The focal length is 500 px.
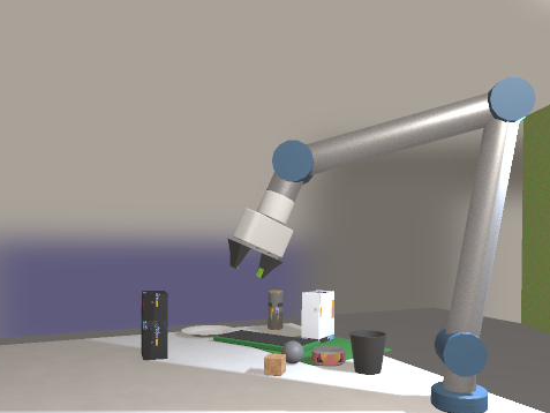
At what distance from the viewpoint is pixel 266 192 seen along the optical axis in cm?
97.5

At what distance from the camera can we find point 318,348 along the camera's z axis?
123.5cm

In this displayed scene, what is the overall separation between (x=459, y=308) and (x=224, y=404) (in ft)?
1.562

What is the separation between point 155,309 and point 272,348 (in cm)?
34.0

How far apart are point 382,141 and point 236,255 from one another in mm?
347

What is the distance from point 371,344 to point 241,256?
1.326 ft

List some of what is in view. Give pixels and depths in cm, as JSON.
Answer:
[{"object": "can", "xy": [275, 309], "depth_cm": 169.4}, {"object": "box", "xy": [318, 315], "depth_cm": 145.9}, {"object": "plate", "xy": [208, 330], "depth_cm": 166.4}]

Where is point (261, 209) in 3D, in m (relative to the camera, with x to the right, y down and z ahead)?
(-0.026, 0.007, 0.967)

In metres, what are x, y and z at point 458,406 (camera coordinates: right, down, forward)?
(0.329, 0.359, 0.859)

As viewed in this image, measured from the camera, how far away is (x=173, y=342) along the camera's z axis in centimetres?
149.7

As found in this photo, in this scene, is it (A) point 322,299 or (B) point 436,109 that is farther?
(A) point 322,299

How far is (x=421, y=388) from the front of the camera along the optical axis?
102.2 cm

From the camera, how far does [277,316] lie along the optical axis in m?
1.693

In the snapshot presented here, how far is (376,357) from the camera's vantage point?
1126 mm

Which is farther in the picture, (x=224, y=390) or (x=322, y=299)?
(x=322, y=299)

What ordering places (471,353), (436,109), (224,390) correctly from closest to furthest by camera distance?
(471,353), (436,109), (224,390)

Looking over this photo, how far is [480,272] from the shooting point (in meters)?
0.889

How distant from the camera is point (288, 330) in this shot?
168.5 centimetres
